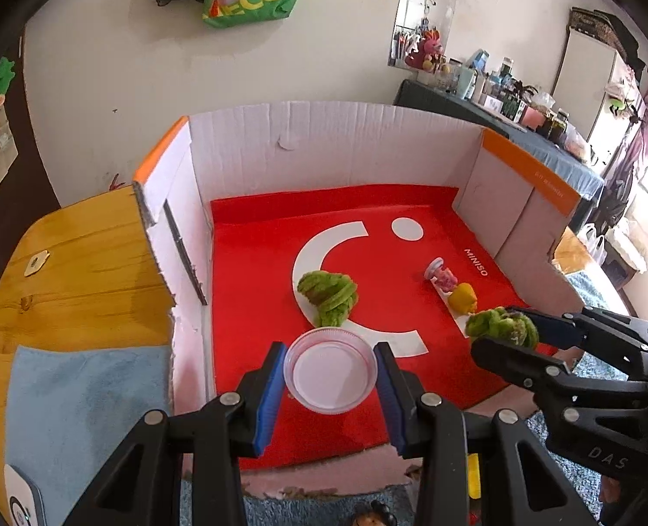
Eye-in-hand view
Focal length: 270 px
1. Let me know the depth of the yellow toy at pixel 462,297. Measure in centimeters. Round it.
The distance from the camera to the yellow toy at pixel 462,297 is 18 cm.
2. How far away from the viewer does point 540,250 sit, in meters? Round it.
Point 540,250 lies at roughly 0.18 m from the camera.
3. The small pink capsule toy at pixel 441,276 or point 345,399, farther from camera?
Between the small pink capsule toy at pixel 441,276 and point 345,399, the object deeper in the scene is the small pink capsule toy at pixel 441,276.
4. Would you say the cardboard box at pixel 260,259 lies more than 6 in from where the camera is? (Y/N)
Y
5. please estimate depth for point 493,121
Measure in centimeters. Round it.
Point 493,121 is at a depth of 66 cm.
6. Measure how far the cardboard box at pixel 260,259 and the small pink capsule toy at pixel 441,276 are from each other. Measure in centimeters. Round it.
The 3D distance between the cardboard box at pixel 260,259 and the small pink capsule toy at pixel 441,276 comes to 14 cm.
